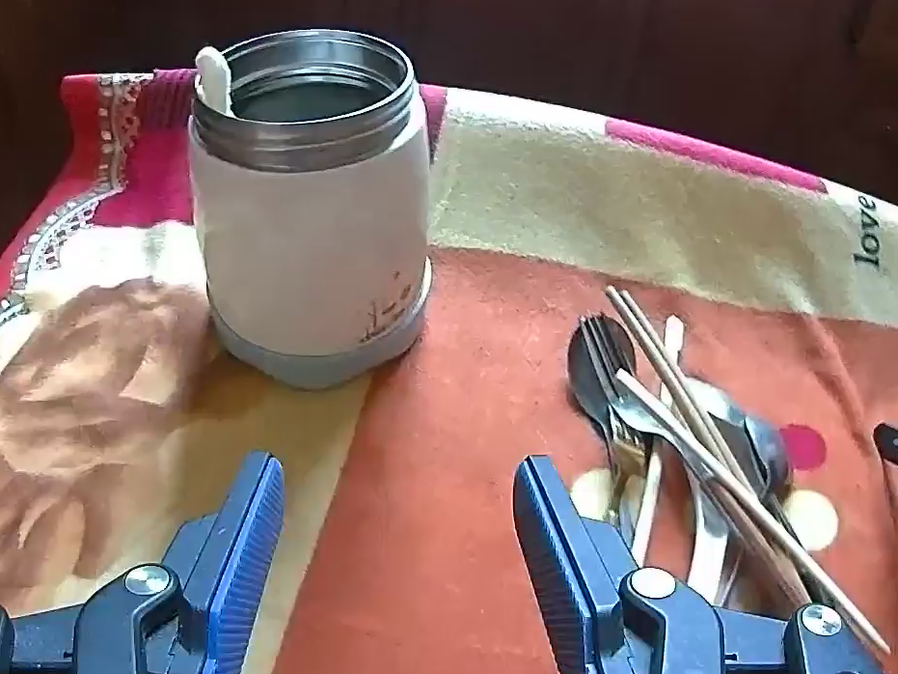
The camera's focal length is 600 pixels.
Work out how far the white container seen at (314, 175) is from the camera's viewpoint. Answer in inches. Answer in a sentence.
Seen from the camera, the white container seen at (314, 175) lies at a depth of 7.3 inches.
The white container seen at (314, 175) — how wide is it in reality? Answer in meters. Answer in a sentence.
A grasp on the white container seen at (314, 175) requires a jaw opening of about 0.089 meters.
